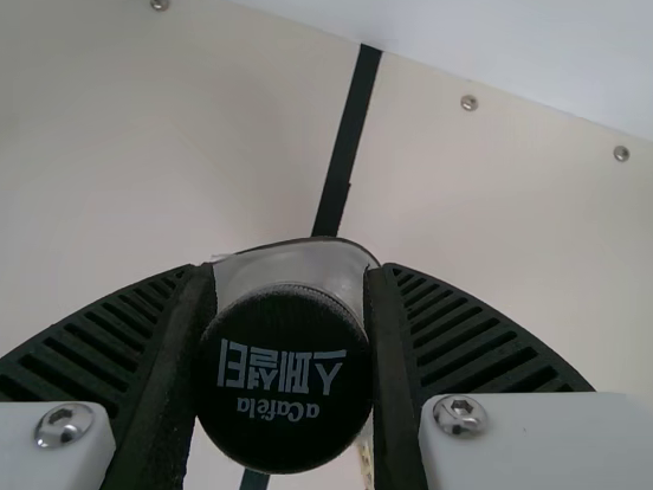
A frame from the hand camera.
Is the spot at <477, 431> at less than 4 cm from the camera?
no
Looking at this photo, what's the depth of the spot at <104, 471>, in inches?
2.5 in
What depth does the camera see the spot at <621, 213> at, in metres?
0.387 m
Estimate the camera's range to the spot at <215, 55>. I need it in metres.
0.356 m
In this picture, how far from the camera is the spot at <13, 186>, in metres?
0.323 m
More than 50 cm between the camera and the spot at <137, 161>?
no
